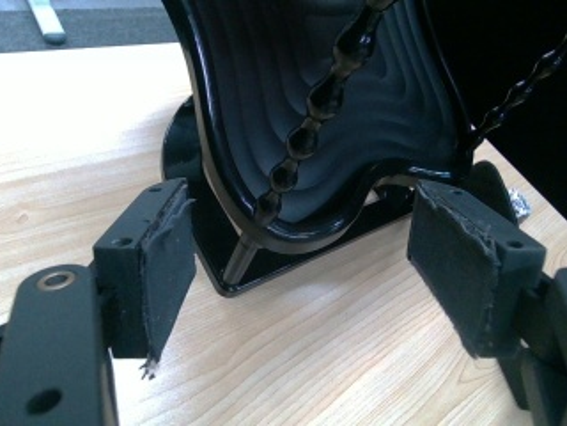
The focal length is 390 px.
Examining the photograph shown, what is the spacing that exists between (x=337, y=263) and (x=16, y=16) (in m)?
1.522

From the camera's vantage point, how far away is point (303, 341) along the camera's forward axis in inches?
12.84

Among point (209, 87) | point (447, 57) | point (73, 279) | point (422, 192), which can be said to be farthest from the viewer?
point (447, 57)

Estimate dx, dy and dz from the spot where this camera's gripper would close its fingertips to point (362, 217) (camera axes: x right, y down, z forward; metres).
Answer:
(0.077, 0.003, 0.308)

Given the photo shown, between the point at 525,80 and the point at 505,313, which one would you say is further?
the point at 525,80

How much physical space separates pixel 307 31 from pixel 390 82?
0.096 metres

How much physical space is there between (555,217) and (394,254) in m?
0.320

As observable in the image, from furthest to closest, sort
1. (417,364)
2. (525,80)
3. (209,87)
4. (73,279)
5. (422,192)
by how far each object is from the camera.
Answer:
(417,364) → (525,80) → (209,87) → (422,192) → (73,279)

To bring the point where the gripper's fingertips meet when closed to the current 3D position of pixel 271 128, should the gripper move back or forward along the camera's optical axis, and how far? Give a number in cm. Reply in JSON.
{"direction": "forward", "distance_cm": 16.0}

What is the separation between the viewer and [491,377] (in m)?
0.371

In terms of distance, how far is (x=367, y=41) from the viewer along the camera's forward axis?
0.150 m

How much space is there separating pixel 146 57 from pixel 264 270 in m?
0.304

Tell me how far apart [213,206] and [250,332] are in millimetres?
119

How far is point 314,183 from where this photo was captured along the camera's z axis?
291mm

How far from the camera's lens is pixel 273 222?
0.251 meters

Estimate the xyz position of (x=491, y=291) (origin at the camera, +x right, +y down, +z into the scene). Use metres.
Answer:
(0.041, 0.016, 0.076)

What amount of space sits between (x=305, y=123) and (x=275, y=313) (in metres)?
0.198

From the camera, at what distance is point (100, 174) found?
350 mm

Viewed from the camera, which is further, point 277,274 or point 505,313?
point 277,274

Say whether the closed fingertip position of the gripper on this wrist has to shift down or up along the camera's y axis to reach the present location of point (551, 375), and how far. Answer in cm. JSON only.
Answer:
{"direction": "down", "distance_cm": 2.6}

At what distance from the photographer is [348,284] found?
1.231 ft

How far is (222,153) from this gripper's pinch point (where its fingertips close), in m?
0.146

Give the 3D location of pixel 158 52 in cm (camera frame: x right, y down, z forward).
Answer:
(-15.5, -19.8, 47.1)

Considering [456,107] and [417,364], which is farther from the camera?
[456,107]

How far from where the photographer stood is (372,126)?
33.3cm

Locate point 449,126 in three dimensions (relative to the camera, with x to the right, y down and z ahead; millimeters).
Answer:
(164, -85, 383)

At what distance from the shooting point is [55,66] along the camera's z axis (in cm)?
40.5
